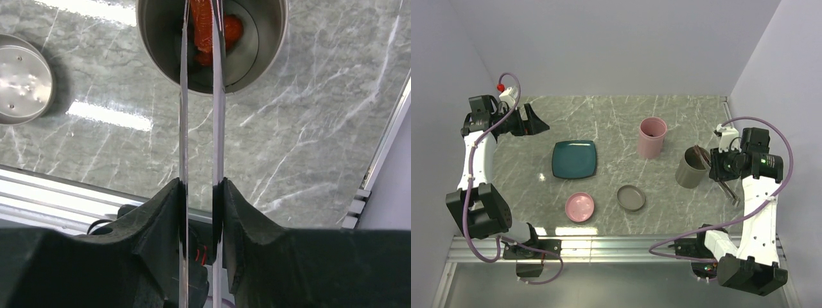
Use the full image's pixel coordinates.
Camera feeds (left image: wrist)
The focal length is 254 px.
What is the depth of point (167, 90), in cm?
33.8
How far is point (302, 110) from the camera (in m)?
0.338
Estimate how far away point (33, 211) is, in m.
0.402
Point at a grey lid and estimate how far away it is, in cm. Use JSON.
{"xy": [23, 77], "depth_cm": 33.9}
